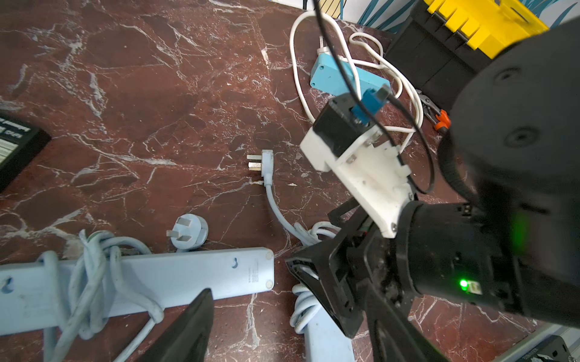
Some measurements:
If I drag the teal power strip straight toward the white plug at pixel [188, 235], which way does it move in the image, right or left?
1: right
2: left
Answer: 2: left
Which edge of the image, left or right, is the gripper closer to than the teal power strip is?
1: right
2: left
Answer: 2: left
With the least rotation, the arm should get the white plug off the edge of the image. Should the camera yaw right or left?
1: left
2: right
Answer: 2: right
If you set aside whichever of the teal power strip and the white plug is farther from the camera, is the teal power strip what remains?
1: no
2: yes
Answer: 1: no
